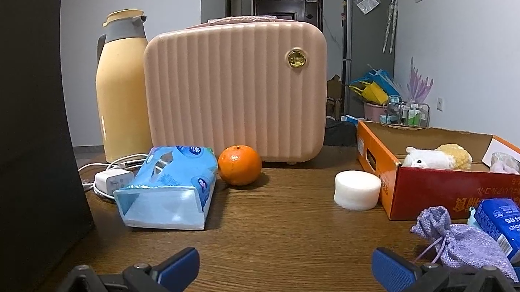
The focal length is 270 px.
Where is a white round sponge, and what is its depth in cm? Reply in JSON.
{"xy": [357, 189], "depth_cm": 32.2}
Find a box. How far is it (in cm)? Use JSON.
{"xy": [451, 191], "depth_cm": 28.3}
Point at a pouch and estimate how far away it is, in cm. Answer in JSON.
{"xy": [466, 245], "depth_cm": 18.9}
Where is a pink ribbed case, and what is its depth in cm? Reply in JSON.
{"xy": [235, 91], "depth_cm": 39.5}
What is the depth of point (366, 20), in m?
2.45
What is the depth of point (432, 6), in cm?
151.7
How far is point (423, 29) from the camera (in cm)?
176.4
